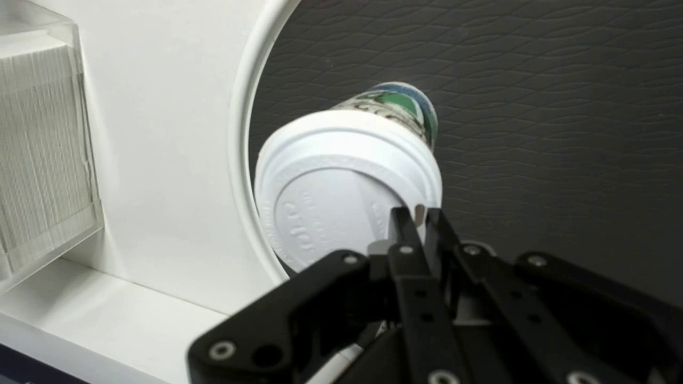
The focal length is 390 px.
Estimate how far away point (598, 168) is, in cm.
25.1
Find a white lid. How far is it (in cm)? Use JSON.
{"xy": [347, 167], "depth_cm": 16.1}
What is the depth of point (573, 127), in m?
0.244
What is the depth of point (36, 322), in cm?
50.8
